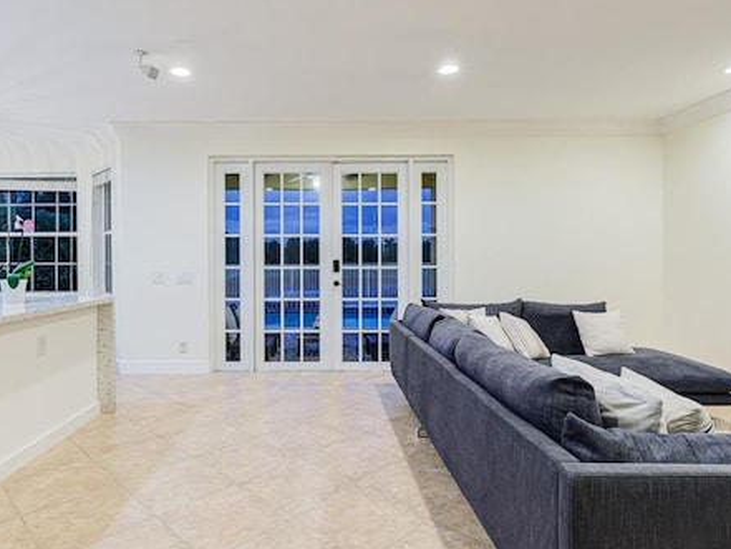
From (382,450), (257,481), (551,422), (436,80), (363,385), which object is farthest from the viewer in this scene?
(363,385)

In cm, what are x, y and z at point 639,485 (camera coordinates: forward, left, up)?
(115, -65, -50)

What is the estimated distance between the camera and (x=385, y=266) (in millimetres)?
4909

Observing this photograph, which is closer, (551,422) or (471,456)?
(551,422)

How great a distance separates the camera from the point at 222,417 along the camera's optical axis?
3.39 metres

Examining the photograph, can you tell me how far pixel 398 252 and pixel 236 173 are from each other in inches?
76.5

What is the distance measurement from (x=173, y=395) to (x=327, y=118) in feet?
9.82

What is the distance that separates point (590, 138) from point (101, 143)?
211 inches

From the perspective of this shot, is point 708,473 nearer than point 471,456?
Yes

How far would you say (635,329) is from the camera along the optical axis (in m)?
4.95

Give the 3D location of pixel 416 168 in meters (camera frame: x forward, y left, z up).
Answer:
(4.90, -0.53, 1.14)

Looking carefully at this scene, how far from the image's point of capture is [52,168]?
5.20m

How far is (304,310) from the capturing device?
15.9 ft

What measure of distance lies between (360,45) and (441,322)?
187cm

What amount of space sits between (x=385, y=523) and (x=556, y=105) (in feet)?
12.6

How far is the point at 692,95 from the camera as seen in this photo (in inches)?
164

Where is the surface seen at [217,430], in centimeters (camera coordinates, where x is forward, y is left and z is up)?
(312, 105, -110)

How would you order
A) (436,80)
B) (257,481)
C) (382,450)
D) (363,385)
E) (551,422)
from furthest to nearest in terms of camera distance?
(363,385) > (436,80) > (382,450) > (257,481) > (551,422)

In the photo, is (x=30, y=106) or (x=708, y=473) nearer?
(x=708, y=473)

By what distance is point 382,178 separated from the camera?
4.89m

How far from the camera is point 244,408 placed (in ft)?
11.8

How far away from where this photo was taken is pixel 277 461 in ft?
8.77

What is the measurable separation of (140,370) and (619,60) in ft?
16.4
